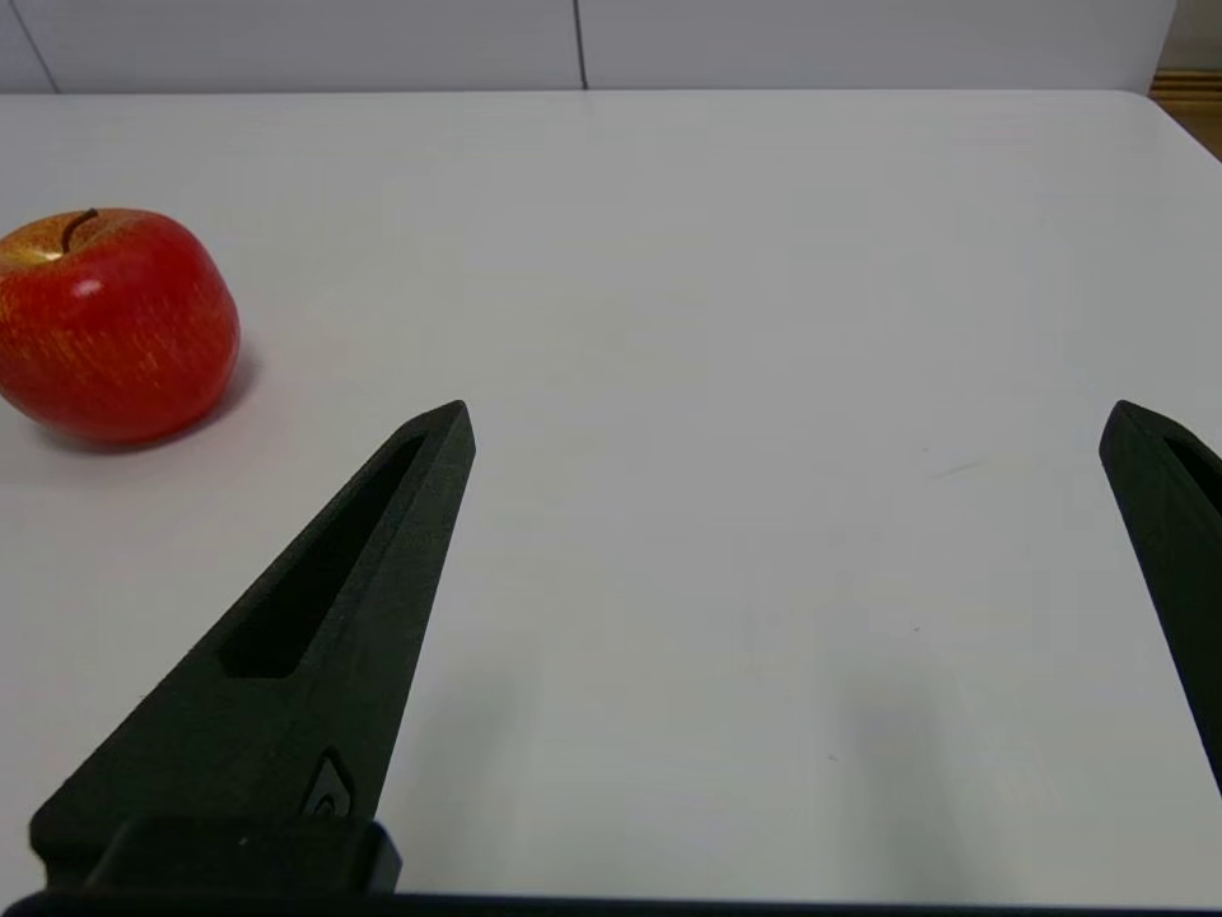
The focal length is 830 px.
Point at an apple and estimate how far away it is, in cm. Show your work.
Pixel: (97, 326)
Edge pixels: (46, 218), (157, 442)
Span in the image = sqrt((157 - 46)^2 + (442 - 218)^2) = 250 px
Actual span ≈ 7.9 cm
Distance = focal length * actual span / span in the image = 830 * 7.9 / 250 = 26.2 cm
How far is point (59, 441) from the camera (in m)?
0.286
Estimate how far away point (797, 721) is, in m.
0.192
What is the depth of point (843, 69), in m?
0.563
